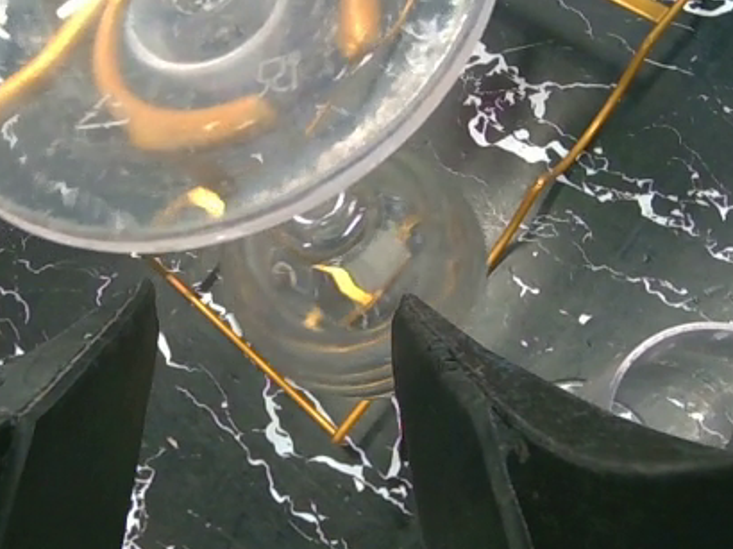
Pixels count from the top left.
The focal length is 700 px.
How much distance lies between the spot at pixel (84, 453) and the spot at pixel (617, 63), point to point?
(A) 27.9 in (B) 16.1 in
(B) 16.1 in
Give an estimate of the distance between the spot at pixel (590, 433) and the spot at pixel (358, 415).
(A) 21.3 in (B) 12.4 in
(B) 12.4 in
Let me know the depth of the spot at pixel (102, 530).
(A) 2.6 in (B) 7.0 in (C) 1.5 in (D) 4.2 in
(D) 4.2 in
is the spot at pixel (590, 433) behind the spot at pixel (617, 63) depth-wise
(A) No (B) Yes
(A) No
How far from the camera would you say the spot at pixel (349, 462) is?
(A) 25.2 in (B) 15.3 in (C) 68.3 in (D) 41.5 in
(B) 15.3 in
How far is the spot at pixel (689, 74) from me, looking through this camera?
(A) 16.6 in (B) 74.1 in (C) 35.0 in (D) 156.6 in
(A) 16.6 in
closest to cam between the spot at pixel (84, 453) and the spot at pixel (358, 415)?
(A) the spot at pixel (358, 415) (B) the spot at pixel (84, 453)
(B) the spot at pixel (84, 453)
